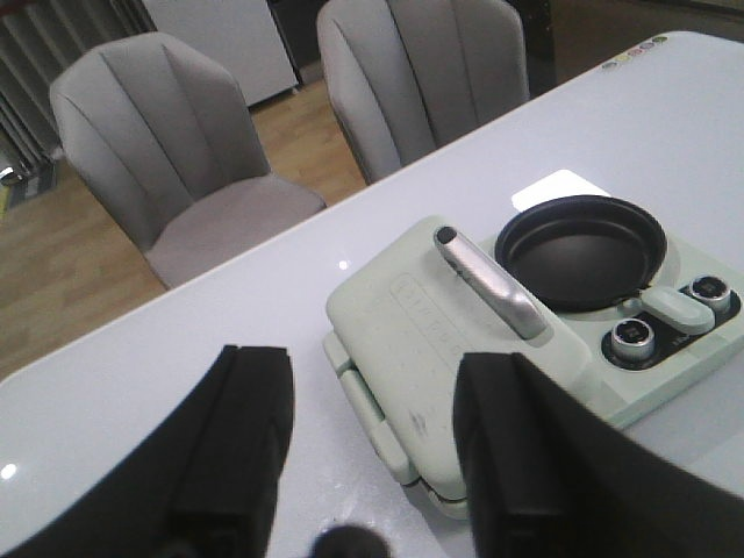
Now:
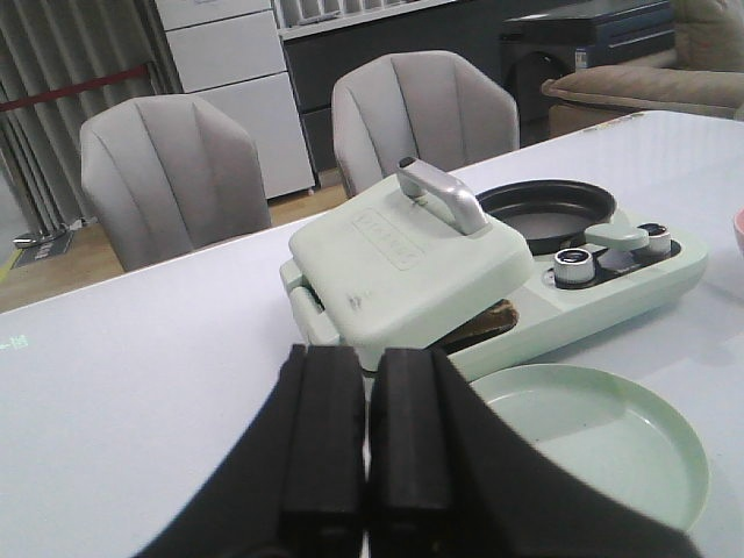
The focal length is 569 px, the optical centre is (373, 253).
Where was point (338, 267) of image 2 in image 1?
[389, 363]
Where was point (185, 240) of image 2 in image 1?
[185, 195]
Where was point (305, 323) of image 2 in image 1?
[364, 425]
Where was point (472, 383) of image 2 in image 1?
hidden
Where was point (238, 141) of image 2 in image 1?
[220, 83]
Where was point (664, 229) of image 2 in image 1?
[724, 287]
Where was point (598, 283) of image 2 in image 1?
[659, 359]
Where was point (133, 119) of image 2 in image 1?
[103, 73]
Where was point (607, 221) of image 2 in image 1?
[660, 267]
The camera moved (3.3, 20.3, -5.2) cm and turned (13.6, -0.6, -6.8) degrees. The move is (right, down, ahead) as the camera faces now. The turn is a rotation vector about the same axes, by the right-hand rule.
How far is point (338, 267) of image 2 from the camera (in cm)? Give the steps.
Match in image 1: (389, 363)
Lens distortion: small
Corrected for the turn = (389, 363) rotated by (-13.6, 0.6, 6.8) degrees = (374, 514)
Shift in y = 514 − 267 = 247 px
Pixels from centre = 514 − 253 = 261 px
Depth = (focal length × move down − pixels from centre × move ahead) / shift = (569 × 20.3 − 261 × (-5.2)) / 247 = (11550.7 − (-1357.2)) / 247 = 12907.9 / 247 = 52.3 cm
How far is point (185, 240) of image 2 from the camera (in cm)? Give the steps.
Match in image 1: (185, 195)
Lens distortion: small
Corrected for the turn = (185, 195) rotated by (-13.6, 0.6, 6.8) degrees = (192, 309)
Shift in y = 309 − 240 = 69 px
Pixels from centre = 309 − 253 = 56 px
Depth = (focal length × move down − pixels from centre × move ahead) / shift = (569 × 20.3 − 56 × (-5.2)) / 69 = (11550.7 − (-291.2)) / 69 = 11841.9 / 69 = 171.6 cm
